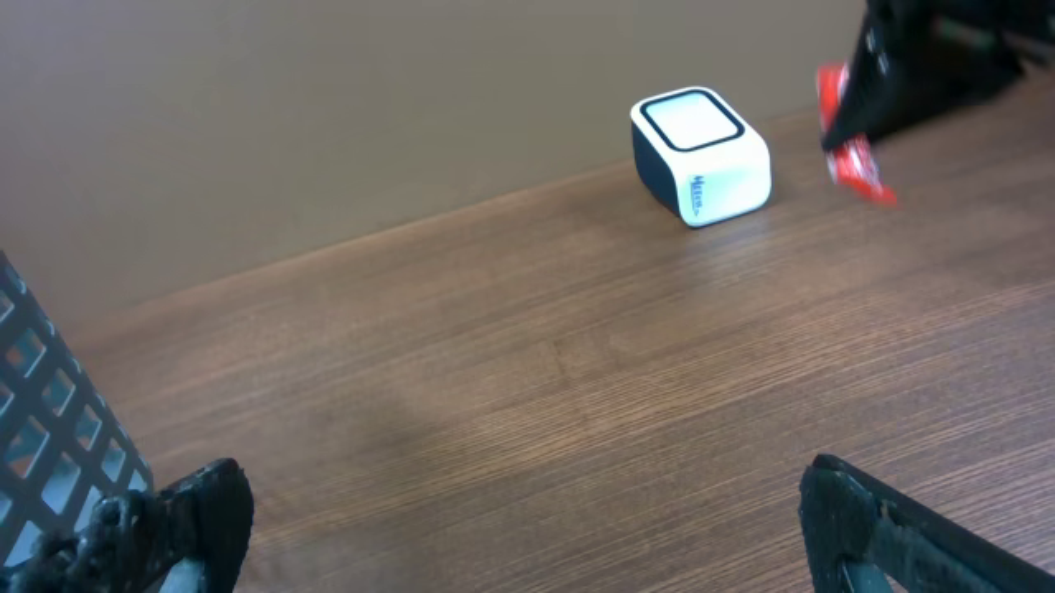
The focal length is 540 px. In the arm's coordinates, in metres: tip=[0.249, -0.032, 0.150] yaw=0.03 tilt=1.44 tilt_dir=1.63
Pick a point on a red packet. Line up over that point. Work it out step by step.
Red packet: pixel (851, 163)
Going straight down, the gripper lands: below the image
Gap right in the image ≈ 0.179 m
Gap up in the image ≈ 0.247 m
Image right, in the arm's axes = (cos(yaw), sin(yaw)) = (cos(0.03), sin(0.03)) = (1.000, 0.030)
Image up, in the arm's axes = (-sin(yaw), cos(yaw)) = (-0.030, 1.000)
Move = gap right * image right + gap up * image up = 0.179 * (1.000, 0.030) + 0.247 * (-0.030, 1.000) = (0.172, 0.252) m
Goal = tip + move = (0.249, -0.032) + (0.172, 0.252) = (0.421, 0.220) m
Distance to move = sqrt(0.172^2 + 0.252^2) = 0.305 m
Lined up before moving (within 0.02 m)? 0.305 >= 0.02, so no
